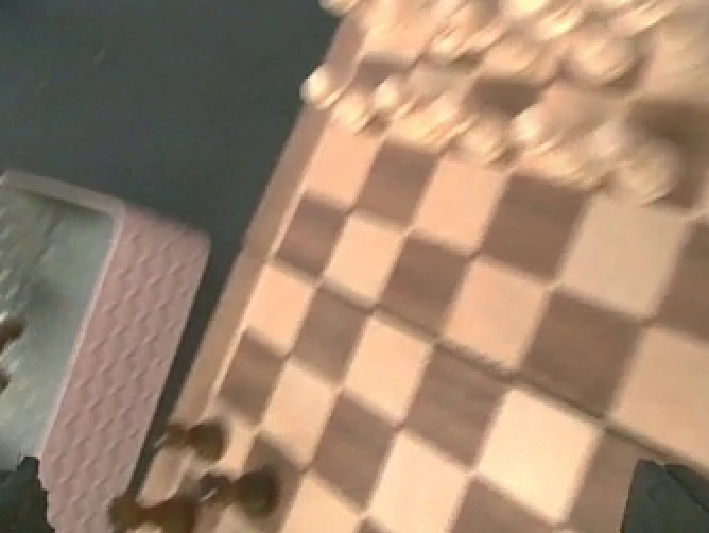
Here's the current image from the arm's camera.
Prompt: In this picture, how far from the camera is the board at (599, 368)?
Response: 22.3 centimeters.

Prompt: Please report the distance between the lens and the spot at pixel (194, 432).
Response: 31.4 centimeters.

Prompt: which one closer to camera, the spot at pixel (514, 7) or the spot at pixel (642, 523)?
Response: The spot at pixel (642, 523).

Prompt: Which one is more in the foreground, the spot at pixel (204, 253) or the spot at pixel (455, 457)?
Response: The spot at pixel (455, 457).

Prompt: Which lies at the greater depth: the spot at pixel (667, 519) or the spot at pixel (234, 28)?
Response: The spot at pixel (234, 28).

